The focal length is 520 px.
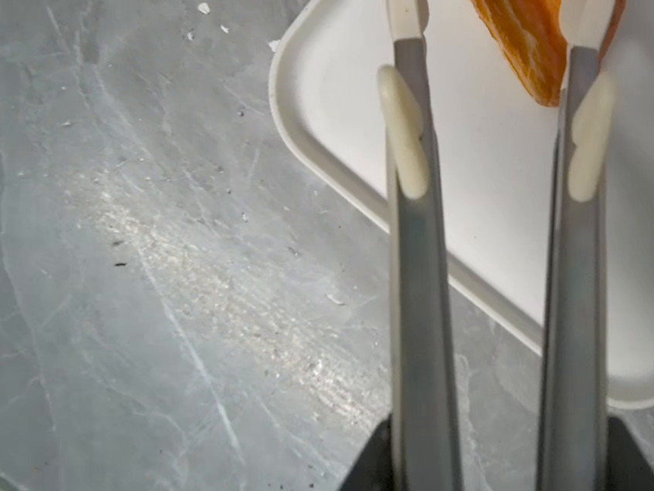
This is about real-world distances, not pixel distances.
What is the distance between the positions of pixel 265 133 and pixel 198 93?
1.21 inches

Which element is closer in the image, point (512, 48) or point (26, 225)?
point (512, 48)

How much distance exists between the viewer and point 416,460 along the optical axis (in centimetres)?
8.2

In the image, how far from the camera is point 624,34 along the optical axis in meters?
0.195

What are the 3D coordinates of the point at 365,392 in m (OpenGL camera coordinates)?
(0.019, -0.058, -0.242)

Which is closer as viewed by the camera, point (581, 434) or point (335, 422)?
point (581, 434)

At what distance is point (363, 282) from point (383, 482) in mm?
153

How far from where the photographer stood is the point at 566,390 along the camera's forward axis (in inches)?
3.08

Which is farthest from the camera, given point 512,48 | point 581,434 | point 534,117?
point 534,117

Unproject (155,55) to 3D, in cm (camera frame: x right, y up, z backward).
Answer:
(-6.7, 7.5, -23.6)

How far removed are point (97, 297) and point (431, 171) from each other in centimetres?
19.5

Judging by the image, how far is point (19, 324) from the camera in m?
0.260

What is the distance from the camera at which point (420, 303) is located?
0.086 m

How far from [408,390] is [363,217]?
0.150 metres

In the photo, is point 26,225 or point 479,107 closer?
point 479,107

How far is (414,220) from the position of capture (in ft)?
0.292

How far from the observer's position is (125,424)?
0.260 m

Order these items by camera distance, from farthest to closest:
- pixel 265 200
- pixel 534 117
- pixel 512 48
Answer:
1. pixel 265 200
2. pixel 534 117
3. pixel 512 48

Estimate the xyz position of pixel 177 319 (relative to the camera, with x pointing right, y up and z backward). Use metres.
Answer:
(-0.056, -0.026, -0.250)

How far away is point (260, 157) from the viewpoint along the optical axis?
23.5cm

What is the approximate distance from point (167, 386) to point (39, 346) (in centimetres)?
5.0

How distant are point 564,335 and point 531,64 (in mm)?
128

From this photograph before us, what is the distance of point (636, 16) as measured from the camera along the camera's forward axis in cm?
19.3
